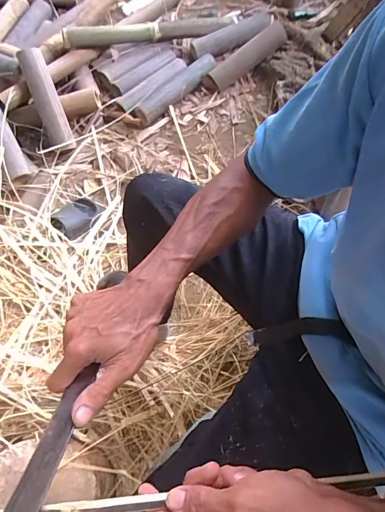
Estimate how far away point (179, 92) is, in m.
1.317
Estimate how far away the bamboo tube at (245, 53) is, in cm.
138.7
